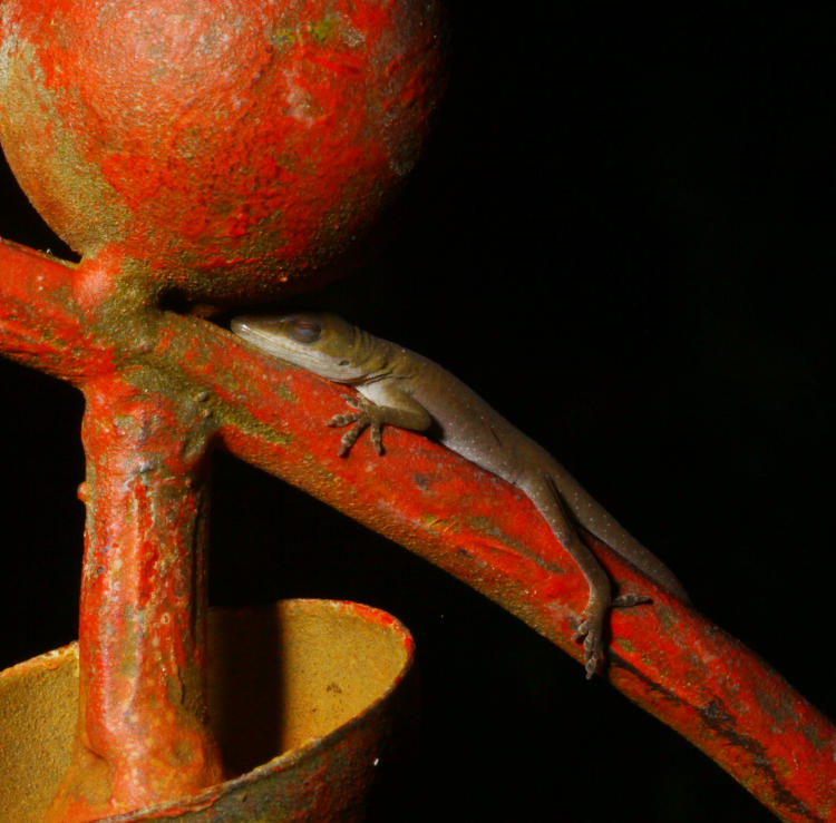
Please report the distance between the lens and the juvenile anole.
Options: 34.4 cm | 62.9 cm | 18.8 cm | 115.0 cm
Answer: 18.8 cm
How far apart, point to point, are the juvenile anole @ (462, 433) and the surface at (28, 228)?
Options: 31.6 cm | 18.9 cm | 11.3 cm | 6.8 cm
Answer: 6.8 cm
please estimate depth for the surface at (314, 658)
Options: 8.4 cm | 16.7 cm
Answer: 16.7 cm
